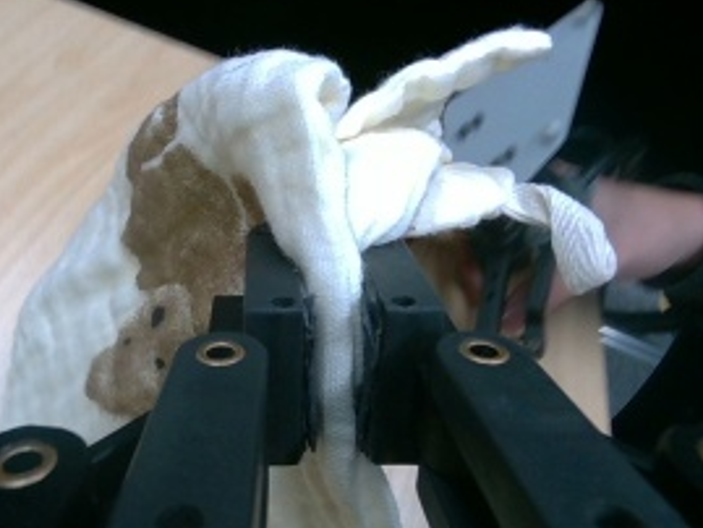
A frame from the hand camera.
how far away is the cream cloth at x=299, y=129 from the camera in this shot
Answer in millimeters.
94 millimeters
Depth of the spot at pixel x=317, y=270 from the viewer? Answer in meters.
0.093 meters
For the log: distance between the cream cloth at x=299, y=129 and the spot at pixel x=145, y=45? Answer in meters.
0.393 meters
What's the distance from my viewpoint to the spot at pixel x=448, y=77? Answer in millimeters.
129 millimeters
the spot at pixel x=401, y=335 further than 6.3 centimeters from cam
yes
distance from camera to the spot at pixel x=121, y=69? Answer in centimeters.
40.0 centimeters
